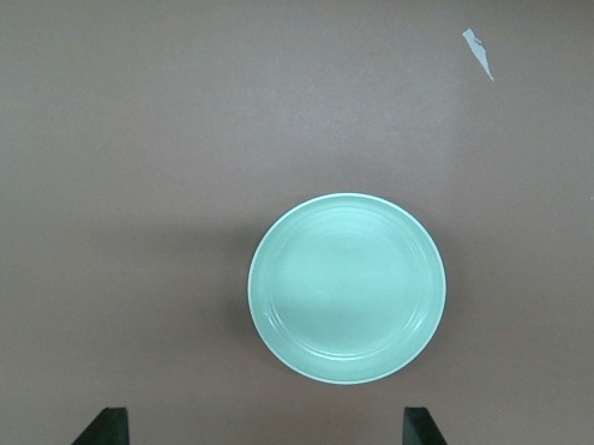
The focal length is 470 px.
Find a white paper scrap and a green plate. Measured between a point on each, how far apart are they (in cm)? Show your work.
White paper scrap: pixel (475, 43), depth ~ 44.8 cm
Green plate: pixel (347, 278), depth ~ 48.3 cm
Offset across the image ~ 26.1 cm
Depth offset = 48.3 - 44.8 = 3.5 cm
Straight-line distance = sqrt(offset across the image**2 + depth offset**2) = sqrt(26.1**2 + 3.5**2) = 26.3 cm
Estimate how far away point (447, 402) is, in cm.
50.4
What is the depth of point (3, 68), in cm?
46.1
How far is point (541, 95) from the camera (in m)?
0.453
